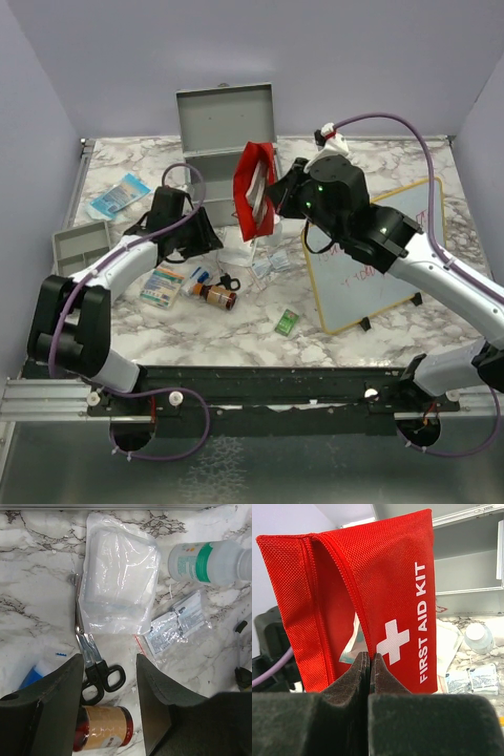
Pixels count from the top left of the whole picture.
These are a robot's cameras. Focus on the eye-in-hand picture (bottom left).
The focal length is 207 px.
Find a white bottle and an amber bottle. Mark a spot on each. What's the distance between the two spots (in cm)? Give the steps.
White bottle: at (217, 563), depth ≈ 19.8 cm
Amber bottle: at (101, 727), depth ≈ 20.9 cm
Offset in the image plane ≈ 19.9 cm
Depth offset = 20.9 - 19.8 = 1.1 cm
Straight-line distance = √(offset in the image plane² + depth offset²) = √(19.9² + 1.1²) = 19.9 cm
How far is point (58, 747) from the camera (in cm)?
8.7
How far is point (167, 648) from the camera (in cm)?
28.4
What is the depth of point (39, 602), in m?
0.184
